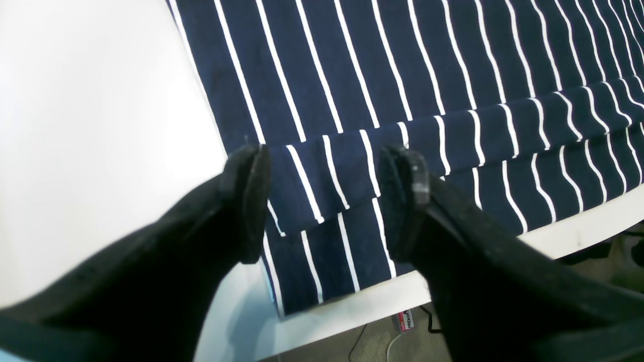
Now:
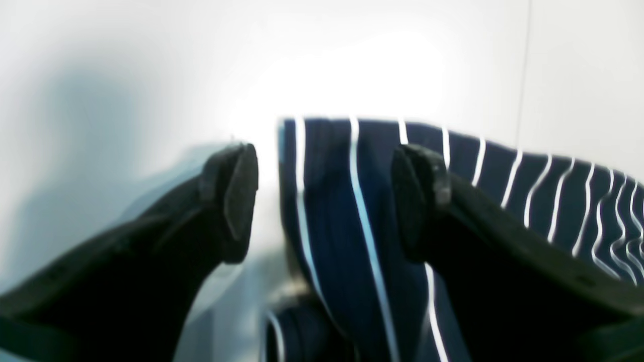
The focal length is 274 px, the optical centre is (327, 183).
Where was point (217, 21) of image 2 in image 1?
out of view
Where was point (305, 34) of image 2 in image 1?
out of view
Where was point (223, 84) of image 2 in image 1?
out of view
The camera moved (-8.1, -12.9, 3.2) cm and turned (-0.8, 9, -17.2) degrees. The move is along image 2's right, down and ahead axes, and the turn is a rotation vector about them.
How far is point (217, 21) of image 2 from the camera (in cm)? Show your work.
Same point in image 1: out of view, so can't triangulate
Depth ~ 10.9 cm
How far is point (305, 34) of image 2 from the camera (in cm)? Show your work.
Same point in image 1: out of view, so can't triangulate
Depth ~ 12.1 cm
